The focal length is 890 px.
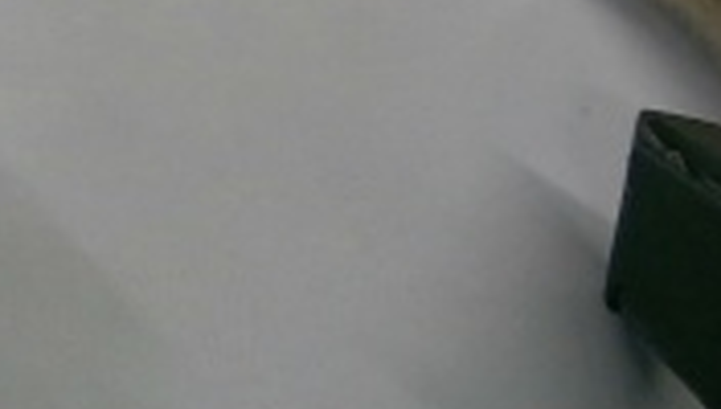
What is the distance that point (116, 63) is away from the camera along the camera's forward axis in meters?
0.11

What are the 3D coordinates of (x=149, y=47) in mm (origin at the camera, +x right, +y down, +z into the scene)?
(-27, -20, 111)

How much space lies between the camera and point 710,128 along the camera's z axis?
91 millimetres

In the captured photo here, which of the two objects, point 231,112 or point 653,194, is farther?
point 231,112

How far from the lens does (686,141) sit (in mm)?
87

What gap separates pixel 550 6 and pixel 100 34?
60mm

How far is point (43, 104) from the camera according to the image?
0.11 m

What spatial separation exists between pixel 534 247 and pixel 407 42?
30mm

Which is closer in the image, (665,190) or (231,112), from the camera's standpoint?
(665,190)

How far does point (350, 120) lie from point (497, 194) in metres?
0.02

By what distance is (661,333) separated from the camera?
0.295 feet

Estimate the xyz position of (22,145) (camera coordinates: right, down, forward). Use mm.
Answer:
(-41, -7, 103)

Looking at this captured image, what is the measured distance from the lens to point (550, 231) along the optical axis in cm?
11.3

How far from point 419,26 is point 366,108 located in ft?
0.05

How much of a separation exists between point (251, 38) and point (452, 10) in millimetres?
27

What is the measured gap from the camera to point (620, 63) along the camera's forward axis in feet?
0.41

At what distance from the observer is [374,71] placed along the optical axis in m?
0.12

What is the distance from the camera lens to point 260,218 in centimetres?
10.6

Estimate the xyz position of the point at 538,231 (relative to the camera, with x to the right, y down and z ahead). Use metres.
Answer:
(0.020, 0.003, 0.113)
